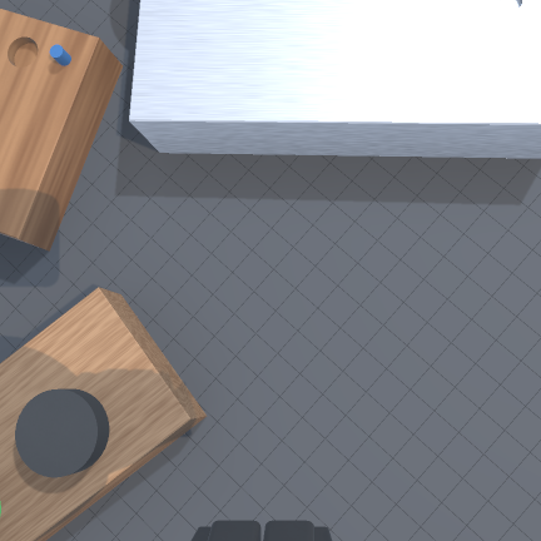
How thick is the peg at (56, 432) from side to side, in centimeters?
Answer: 3.6
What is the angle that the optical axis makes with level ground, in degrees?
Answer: 76
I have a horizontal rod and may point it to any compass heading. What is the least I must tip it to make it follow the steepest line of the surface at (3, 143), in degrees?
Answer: 0
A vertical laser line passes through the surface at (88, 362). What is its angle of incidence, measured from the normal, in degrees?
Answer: 0
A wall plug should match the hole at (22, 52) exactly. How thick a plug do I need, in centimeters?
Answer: 1.5
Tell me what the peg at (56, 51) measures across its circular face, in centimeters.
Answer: 0.6
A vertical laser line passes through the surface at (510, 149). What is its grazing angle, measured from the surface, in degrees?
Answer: 0
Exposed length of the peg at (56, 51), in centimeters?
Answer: 0.8
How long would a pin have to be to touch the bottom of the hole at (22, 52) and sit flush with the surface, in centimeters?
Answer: 0.6
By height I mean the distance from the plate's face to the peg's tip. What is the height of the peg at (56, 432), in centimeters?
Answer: 1.2
